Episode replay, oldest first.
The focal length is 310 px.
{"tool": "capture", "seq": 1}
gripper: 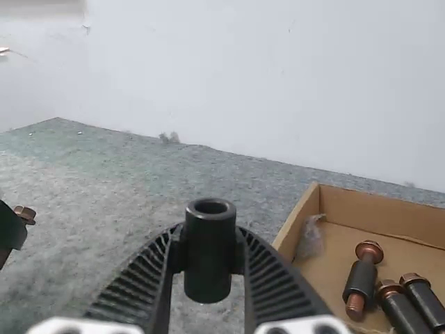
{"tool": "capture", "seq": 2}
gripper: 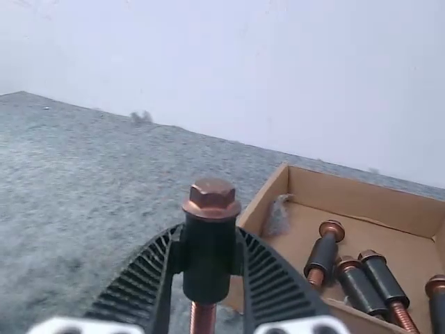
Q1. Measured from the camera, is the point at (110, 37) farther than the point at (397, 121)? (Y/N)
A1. Y

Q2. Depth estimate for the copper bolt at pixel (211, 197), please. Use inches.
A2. 4.3 inches

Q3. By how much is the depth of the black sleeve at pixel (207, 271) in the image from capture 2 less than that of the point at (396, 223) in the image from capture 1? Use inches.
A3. 7.0 inches

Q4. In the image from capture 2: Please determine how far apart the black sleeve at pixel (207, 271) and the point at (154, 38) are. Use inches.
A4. 18.1 inches

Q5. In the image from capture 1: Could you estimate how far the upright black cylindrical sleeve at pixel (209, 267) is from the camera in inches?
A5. 4.6 inches

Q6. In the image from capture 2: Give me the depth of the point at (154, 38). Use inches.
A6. 19.5 inches

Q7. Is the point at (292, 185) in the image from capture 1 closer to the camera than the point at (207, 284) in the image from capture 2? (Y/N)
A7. N

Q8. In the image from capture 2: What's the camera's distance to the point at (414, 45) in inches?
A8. 14.0 inches

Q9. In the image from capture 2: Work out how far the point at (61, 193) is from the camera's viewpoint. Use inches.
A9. 13.4 inches

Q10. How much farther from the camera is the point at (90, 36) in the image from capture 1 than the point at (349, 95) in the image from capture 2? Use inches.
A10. 7.2 inches

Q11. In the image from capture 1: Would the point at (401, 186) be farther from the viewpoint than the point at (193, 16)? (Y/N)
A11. N

